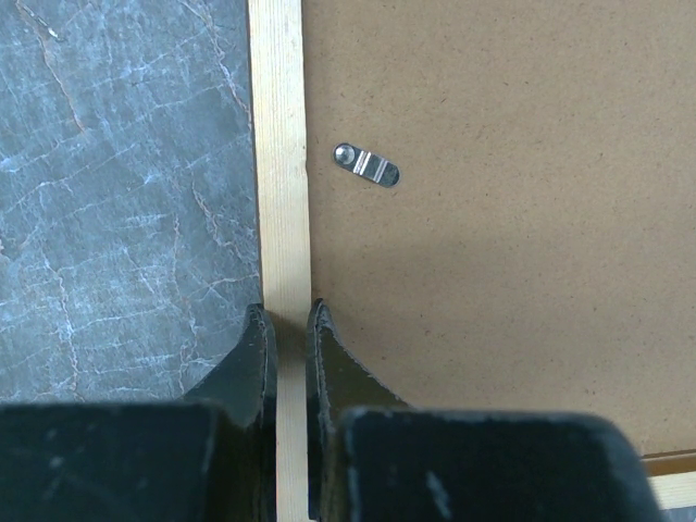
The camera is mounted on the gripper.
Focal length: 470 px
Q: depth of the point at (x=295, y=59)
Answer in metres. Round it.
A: About 0.13 m
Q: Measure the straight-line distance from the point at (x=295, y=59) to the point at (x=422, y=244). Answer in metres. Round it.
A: About 0.07 m
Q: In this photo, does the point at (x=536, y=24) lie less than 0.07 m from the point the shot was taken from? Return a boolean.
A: False
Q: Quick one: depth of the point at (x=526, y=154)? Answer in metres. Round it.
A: About 0.16 m
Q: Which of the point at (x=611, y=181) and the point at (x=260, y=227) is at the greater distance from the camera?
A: The point at (x=611, y=181)
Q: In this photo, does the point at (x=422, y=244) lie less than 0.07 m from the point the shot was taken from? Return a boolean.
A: False
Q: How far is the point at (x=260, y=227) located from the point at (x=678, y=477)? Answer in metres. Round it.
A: About 0.18 m
